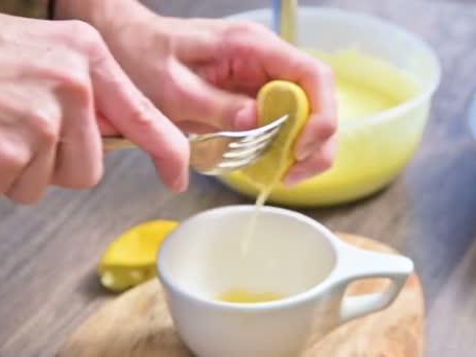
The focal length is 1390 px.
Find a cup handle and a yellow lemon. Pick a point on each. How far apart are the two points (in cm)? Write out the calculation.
Cup handle: at (370, 271), depth ≈ 69.8 cm
Yellow lemon: at (287, 134), depth ≈ 75.7 cm
Difference across the image ≈ 8.2 cm
Depth difference = 75.7 − 69.8 = 5.9 cm
Total distance = √(difference across the image² + depth difference²) = √(8.2² + 5.9²) = 10.1 cm
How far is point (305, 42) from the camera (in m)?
0.976
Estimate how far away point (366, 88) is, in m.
0.948
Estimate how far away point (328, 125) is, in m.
0.759
